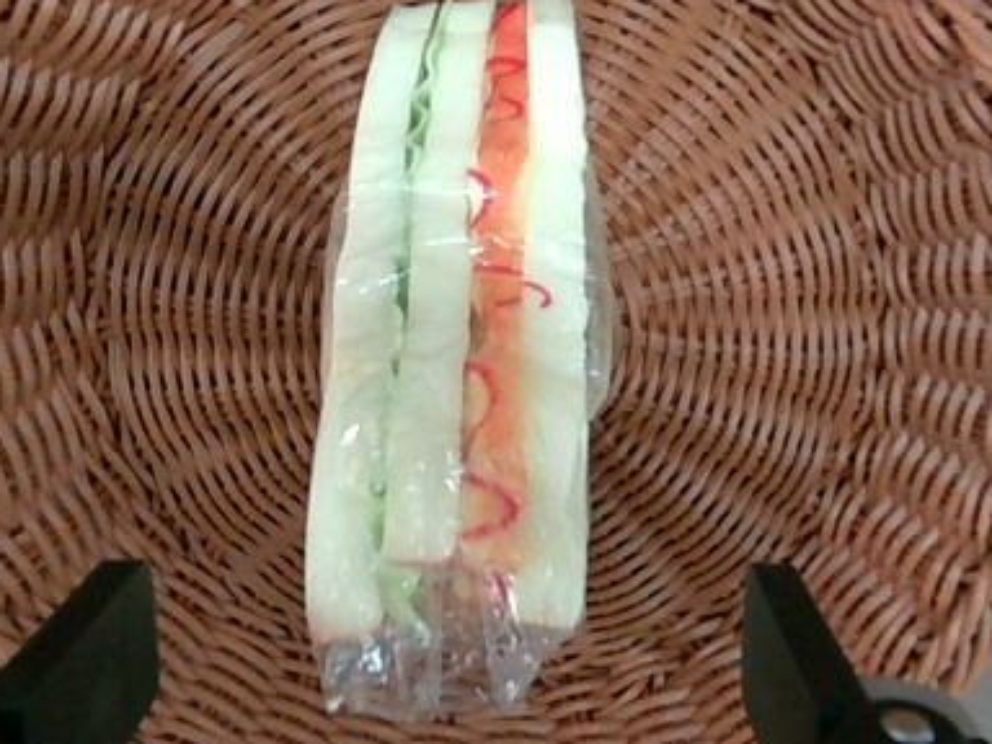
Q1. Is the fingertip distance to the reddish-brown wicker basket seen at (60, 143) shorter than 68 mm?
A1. No

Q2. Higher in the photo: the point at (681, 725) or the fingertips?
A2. The fingertips

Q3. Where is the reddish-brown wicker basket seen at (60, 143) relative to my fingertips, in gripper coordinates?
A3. Left: 107 mm, up: 66 mm, forward: 104 mm

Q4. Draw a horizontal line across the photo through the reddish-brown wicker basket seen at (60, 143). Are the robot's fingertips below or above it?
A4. Below

